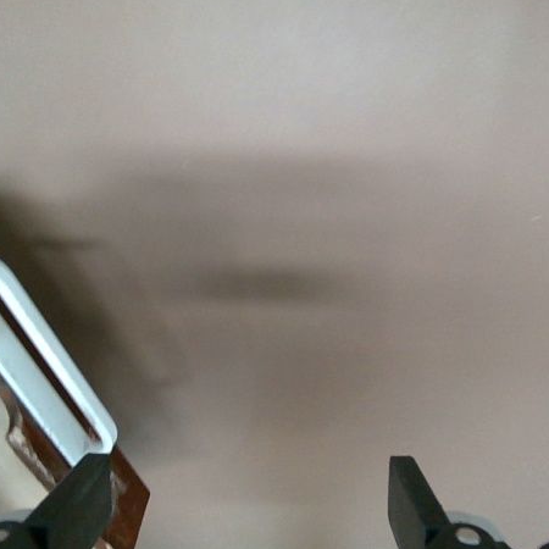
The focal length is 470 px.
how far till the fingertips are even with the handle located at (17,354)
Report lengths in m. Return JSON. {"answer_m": 0.181}
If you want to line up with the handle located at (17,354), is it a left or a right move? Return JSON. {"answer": "left"}
